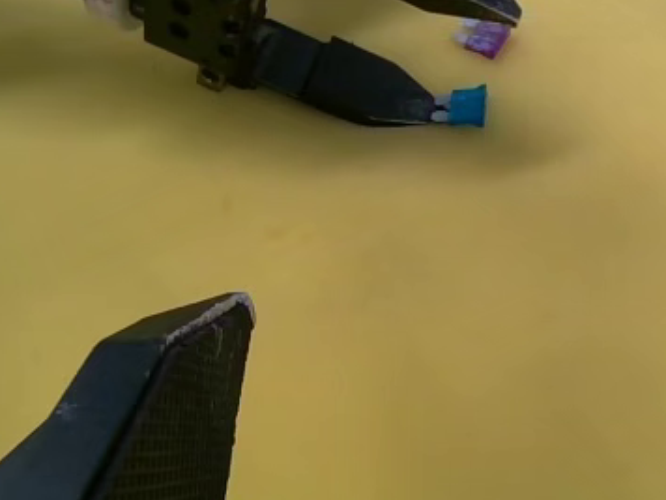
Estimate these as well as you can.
lens-to-spot at pixel (302, 246) distance ... 21.3cm
more distant: the spot at pixel (264, 75) or the spot at pixel (73, 394) ... the spot at pixel (264, 75)
the spot at pixel (479, 139) observed depth ... 24.3cm
more distant of the spot at pixel (174, 491) / the spot at pixel (302, 231) ... the spot at pixel (302, 231)
estimated depth of the spot at pixel (328, 206) ... 22.2cm
